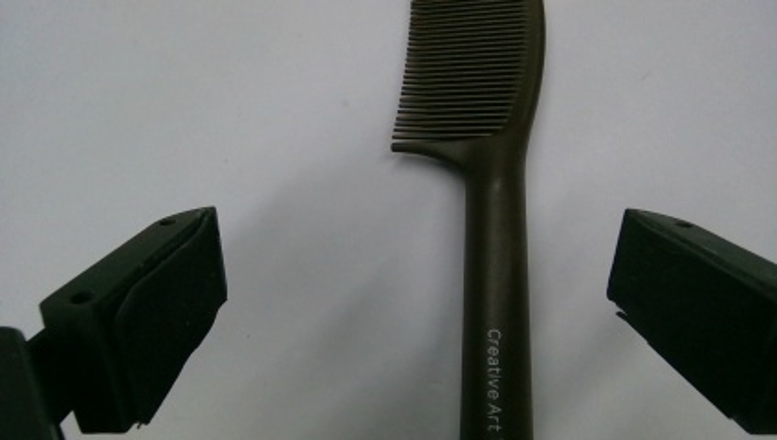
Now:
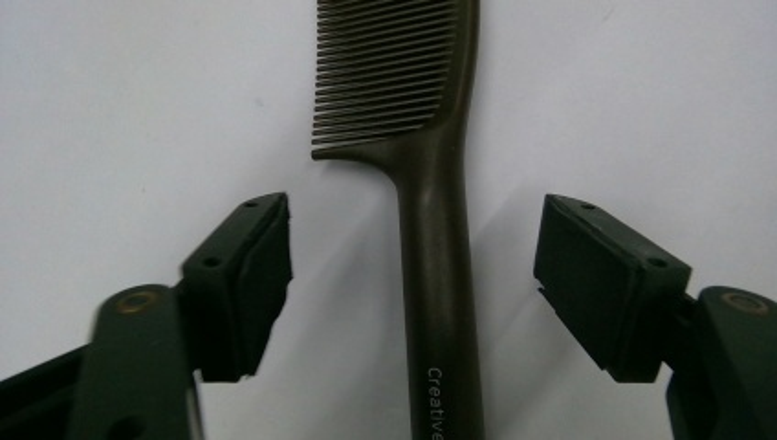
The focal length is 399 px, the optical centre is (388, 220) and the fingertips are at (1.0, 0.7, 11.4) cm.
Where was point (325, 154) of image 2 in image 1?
[403, 148]
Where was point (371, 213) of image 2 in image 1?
[437, 210]
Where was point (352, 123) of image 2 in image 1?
[430, 124]
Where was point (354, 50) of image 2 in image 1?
[439, 68]
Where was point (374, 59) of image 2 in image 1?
[455, 72]
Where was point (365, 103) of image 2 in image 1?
[444, 106]
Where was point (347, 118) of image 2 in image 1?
[426, 120]
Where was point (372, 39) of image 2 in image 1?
[455, 55]
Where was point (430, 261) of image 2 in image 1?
[493, 267]
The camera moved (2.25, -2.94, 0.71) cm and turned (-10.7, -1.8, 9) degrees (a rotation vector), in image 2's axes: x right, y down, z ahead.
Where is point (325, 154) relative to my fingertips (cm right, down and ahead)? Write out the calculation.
Match in image 1: (403, 148)
Lens distortion: small
With the camera's turn undone = (403, 148) rotated by (10.7, 1.8, -9) degrees = (399, 65)
Disparity in y = 65 - 154 = -89 px
Pixels from centre = 65 - 220 = -155 px
Depth = (focal length · move down - pixels from centre · move ahead) / disparity = (399 · (-2.94) - (-155) · 0.71) / (-89) = (-1173.06 - (-110.05)) / (-89) = -1063.01 / (-89) = 11.9 cm
Right of the camera = (x - centre x) · depth / focal length = (325 - 388) · 11.9 / 399 = -1.9 cm
Down from the camera = (y - centre y) · depth / focal length = (154 - 220) · 11.9 / 399 = -2.0 cm
Offset = (right, down, depth) - fingertips = (-1.9, -2.0, 11.9) - (1.0, 0.7, 11.4) = (-2.9, -2.7, 0.5) cm
Between the fingers? no
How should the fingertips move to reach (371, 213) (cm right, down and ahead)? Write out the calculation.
Match in image 1: (437, 210)
Lens distortion: small
With the camera's turn undone = (437, 210) rotated by (10.7, 1.8, -9) degrees = (443, 125)
Disparity in y = 125 - 213 = -88 px
Pixels from centre = 125 - 220 = -95 px
Depth = (focal length · move down - pixels from centre · move ahead) / disparity = (399 · (-2.94) - (-95) · 0.71) / (-88) = (-1173.06 - (-67.45)) / (-88) = -1105.61 / (-88) = 12.6 cm
Right of the camera = (x - centre x) · depth / focal length = (371 - 388) · 12.6 / 399 = -0.5 cm
Down from the camera = (y - centre y) · depth / focal length = (213 - 220) · 12.6 / 399 = -0.2 cm
Offset = (right, down, depth) - fingertips = (-0.5, -0.2, 12.6) - (1.0, 0.7, 11.4) = (-1.5, -0.9, 1.2) cm
Between the fingers? maybe
